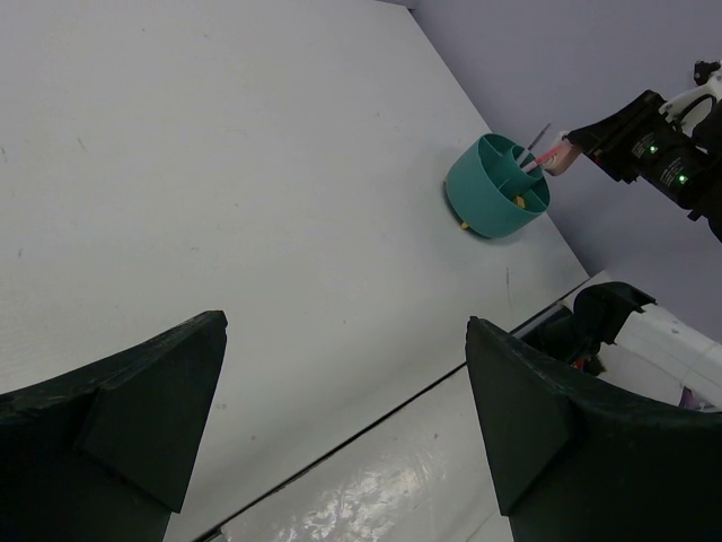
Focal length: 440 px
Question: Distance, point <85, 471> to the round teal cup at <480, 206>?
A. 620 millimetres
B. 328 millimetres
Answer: A.

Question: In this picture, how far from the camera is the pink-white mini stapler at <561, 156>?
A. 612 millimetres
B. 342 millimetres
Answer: A.

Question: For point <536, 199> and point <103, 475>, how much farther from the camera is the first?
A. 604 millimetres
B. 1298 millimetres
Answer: A.

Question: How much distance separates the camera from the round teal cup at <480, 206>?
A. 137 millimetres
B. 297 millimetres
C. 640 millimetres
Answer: C.

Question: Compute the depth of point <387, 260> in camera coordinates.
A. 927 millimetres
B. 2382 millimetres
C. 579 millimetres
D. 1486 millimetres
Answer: C.

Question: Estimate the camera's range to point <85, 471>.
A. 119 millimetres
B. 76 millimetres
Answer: B.

